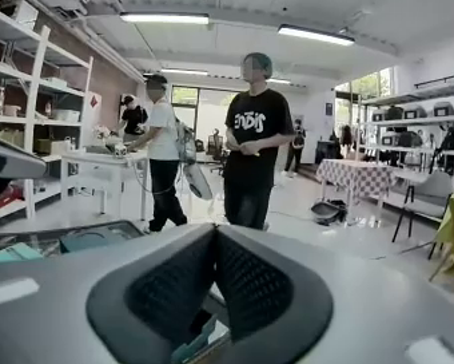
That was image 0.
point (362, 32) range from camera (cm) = 230
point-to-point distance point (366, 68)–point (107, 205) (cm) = 543
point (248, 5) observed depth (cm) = 205
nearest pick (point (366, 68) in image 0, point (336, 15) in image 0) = point (336, 15) in image 0
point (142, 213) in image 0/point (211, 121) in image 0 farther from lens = point (211, 121) in image 0
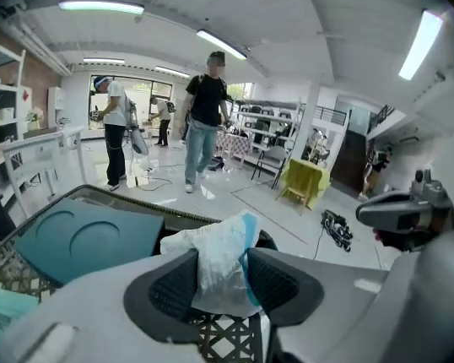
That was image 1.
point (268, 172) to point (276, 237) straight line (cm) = 244
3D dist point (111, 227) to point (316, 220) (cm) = 221
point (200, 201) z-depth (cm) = 152
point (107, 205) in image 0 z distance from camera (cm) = 238
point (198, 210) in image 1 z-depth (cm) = 136
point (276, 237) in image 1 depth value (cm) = 123
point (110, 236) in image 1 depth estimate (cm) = 13
